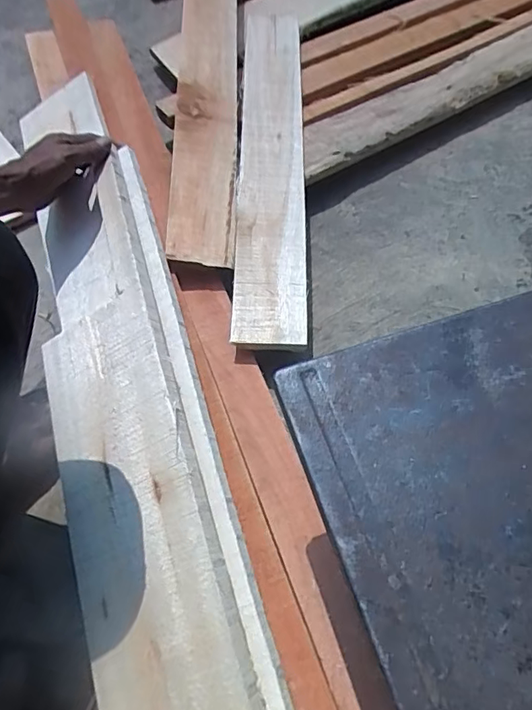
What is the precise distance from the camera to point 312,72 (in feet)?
2.856

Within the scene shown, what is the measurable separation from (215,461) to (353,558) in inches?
7.62

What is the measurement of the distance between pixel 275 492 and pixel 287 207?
1.311 ft

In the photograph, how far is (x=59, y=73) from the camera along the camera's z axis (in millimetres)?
903

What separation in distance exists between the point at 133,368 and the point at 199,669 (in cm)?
27.4

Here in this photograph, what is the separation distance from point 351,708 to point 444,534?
24.0 cm

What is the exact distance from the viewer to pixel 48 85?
93.6 centimetres

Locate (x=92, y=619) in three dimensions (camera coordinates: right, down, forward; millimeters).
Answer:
(-158, 242, 476)

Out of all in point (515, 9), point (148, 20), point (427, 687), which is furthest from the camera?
point (148, 20)

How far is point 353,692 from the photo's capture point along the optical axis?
48.7cm

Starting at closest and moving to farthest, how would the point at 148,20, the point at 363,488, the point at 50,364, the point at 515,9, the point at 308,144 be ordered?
the point at 363,488, the point at 50,364, the point at 308,144, the point at 515,9, the point at 148,20

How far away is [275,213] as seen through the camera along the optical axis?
722 mm

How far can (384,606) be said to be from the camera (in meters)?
0.341

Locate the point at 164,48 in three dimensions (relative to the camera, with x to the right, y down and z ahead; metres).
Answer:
(-0.184, -0.557, 0.922)

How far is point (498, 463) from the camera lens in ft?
1.256

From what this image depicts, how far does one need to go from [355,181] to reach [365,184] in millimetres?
21

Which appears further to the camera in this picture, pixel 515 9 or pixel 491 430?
pixel 515 9

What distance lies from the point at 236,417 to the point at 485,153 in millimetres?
630

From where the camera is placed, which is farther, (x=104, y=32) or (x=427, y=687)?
(x=104, y=32)

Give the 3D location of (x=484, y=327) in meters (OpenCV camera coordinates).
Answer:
(0.191, -0.025, 0.436)

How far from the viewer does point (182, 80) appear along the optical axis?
805 mm

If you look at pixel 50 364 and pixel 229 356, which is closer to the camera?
pixel 50 364

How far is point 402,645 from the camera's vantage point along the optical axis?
33.0 centimetres
